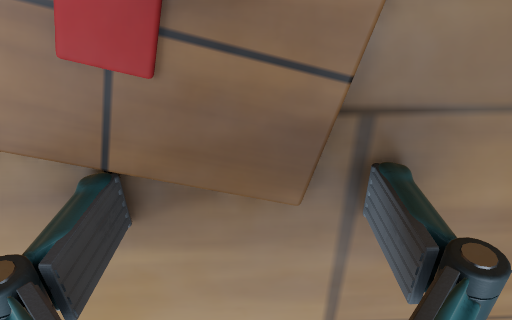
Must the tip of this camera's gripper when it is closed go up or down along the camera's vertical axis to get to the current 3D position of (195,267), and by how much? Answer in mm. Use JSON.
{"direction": "down", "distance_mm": 36}

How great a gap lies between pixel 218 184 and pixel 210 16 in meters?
0.055

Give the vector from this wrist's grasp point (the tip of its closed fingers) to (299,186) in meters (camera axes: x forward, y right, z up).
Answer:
(-0.014, 0.020, 0.003)

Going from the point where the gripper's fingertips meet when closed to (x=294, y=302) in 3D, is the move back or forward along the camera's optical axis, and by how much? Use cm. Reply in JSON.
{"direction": "forward", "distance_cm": 3.7}

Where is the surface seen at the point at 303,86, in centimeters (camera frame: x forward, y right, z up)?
(10.3, 1.4, 2.2)

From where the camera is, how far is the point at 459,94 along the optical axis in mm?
117

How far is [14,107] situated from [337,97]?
97 mm

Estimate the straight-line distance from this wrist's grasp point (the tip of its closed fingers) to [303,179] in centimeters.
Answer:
2.7

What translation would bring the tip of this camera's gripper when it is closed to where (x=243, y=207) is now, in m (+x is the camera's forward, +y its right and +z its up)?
(0.003, 0.000, -0.007)

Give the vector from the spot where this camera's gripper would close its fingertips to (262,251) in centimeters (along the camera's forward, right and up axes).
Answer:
(1.7, 0.8, -2.8)

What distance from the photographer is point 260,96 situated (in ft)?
0.341

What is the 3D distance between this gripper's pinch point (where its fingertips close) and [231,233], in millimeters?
22

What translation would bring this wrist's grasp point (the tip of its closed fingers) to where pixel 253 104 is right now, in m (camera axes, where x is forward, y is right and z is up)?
(-0.031, 0.004, 0.029)

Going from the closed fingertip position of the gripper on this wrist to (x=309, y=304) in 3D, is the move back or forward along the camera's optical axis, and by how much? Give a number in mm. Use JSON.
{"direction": "forward", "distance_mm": 38}

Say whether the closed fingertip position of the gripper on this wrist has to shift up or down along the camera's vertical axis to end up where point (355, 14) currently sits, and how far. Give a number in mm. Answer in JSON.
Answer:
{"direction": "up", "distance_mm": 51}

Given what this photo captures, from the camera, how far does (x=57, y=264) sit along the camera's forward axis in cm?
9.3

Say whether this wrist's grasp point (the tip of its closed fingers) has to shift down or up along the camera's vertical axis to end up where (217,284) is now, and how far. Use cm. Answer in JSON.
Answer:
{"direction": "down", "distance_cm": 4.6}

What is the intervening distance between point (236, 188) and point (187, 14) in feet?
0.191

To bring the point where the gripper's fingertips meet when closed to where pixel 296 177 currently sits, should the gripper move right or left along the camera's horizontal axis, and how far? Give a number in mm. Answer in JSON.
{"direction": "right", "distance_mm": 19}

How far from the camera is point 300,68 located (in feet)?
0.327
